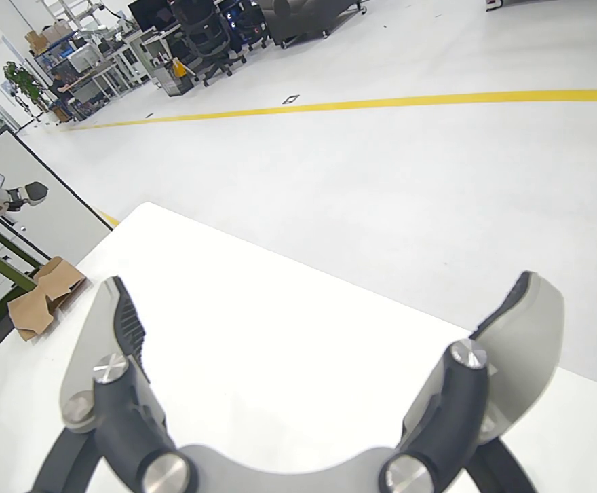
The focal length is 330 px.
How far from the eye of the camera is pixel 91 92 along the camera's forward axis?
14.004 ft

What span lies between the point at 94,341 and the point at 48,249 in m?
1.776

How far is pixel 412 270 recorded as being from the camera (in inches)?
41.69

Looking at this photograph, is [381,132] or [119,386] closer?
[119,386]

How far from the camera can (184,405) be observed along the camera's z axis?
36.7cm

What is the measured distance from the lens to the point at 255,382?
34.7 centimetres

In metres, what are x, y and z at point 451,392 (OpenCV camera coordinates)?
(0.033, 0.031, 0.067)

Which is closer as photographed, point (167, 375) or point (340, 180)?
point (167, 375)

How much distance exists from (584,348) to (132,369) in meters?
1.005

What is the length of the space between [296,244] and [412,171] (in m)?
0.597

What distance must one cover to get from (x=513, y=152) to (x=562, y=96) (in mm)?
450

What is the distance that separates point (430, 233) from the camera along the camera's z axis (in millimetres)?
1130

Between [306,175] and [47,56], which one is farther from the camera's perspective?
[47,56]

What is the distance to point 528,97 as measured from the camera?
4.702ft

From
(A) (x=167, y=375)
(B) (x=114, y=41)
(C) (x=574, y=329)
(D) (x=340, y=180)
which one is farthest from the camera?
(B) (x=114, y=41)

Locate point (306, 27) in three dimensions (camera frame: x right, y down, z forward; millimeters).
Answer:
(58, -1907, 2773)

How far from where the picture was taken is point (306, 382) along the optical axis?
32.3 centimetres

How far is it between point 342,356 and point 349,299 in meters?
0.067

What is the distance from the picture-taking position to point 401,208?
1.262m

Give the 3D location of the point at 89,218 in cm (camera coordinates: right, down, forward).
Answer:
(-101.5, -13.8, 154.1)

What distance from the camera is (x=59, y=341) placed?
0.551 metres

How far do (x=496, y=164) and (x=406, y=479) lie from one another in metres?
1.451

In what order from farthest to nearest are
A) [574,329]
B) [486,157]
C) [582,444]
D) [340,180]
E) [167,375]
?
1. [340,180]
2. [486,157]
3. [574,329]
4. [167,375]
5. [582,444]
